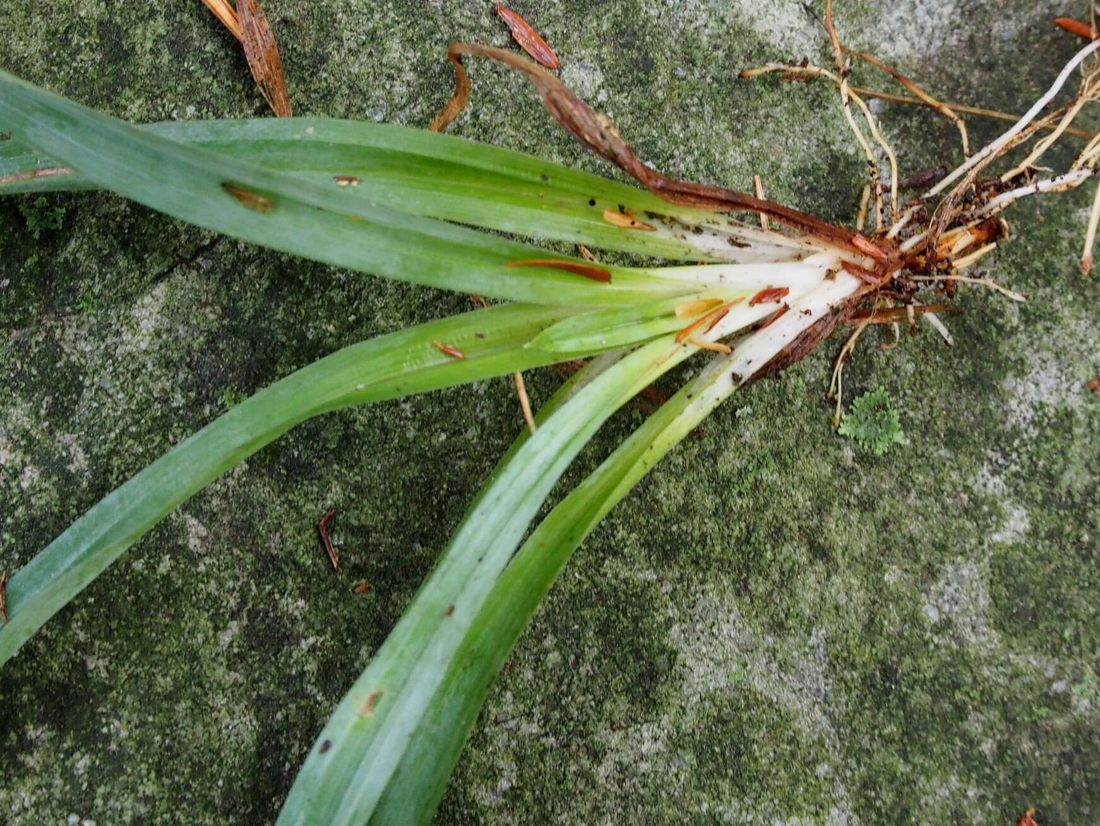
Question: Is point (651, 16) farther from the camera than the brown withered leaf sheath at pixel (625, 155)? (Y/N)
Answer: Y

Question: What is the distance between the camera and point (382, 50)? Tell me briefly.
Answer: Estimated at 0.221 m.

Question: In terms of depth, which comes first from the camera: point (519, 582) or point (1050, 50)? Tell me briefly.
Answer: Point (519, 582), it seems.

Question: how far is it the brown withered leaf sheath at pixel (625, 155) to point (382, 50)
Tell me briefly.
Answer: Looks like 0.070 m.

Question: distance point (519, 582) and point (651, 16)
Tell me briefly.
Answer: roughly 0.122 m

